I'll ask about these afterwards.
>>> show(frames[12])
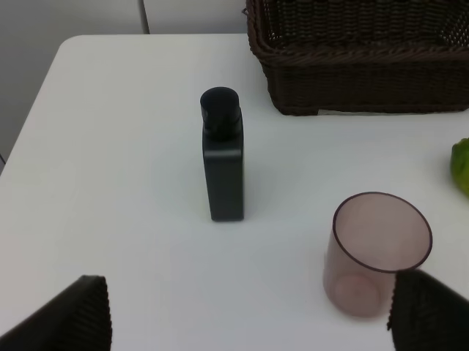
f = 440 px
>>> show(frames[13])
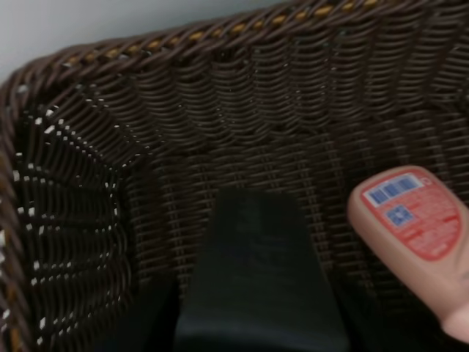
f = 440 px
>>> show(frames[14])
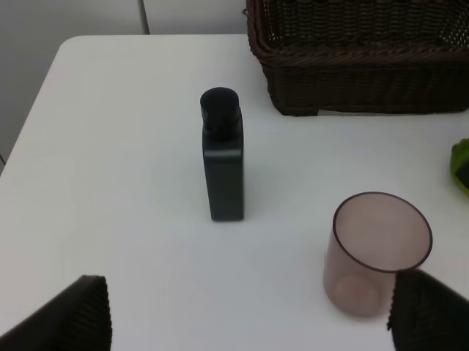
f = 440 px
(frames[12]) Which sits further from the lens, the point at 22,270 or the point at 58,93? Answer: The point at 58,93
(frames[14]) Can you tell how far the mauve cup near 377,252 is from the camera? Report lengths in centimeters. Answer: 36.4 cm
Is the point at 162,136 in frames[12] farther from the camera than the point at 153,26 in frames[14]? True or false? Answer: False
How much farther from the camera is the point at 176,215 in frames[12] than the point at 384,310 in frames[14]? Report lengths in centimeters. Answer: 9.0 cm
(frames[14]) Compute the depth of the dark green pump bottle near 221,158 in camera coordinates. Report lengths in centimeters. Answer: 35.4 cm
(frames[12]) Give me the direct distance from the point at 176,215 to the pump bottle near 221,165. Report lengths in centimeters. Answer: 10.8 cm
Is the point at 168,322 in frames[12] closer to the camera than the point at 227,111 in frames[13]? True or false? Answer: False
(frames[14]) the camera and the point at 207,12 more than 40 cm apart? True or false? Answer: True
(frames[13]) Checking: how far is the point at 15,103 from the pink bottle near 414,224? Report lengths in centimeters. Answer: 20.0 cm
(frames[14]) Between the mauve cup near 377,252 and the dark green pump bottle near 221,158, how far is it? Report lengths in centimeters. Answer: 14.9 cm
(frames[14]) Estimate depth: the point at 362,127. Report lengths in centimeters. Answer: 51.8 cm
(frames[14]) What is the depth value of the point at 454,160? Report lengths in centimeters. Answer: 44.6 cm
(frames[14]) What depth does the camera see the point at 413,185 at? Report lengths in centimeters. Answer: 46.1 cm
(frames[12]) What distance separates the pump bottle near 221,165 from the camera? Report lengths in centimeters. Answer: 35.8 cm
